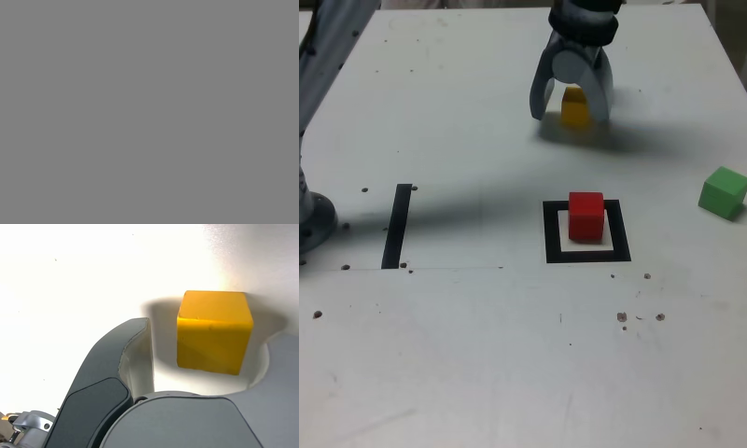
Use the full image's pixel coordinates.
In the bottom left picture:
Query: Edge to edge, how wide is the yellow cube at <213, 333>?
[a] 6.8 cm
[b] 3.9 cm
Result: [b] 3.9 cm
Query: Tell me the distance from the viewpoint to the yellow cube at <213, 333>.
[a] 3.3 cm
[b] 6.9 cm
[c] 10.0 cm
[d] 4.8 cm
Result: [c] 10.0 cm
